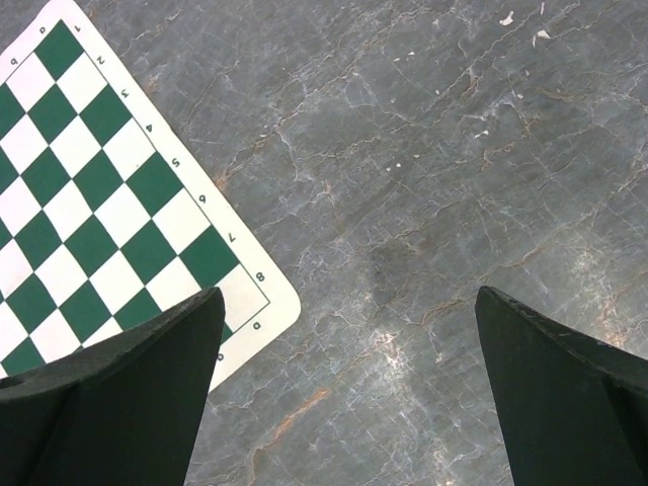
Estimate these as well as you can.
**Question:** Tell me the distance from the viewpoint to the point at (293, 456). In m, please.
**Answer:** 0.310 meters

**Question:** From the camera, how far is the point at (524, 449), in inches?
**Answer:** 4.1 inches

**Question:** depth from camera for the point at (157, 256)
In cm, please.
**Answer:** 34.5 centimeters

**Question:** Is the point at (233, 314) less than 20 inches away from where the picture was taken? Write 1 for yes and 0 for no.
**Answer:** 1

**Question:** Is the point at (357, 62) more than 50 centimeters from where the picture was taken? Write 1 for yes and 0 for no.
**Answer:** 0

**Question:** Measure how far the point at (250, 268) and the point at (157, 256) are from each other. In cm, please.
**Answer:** 7.8 centimeters

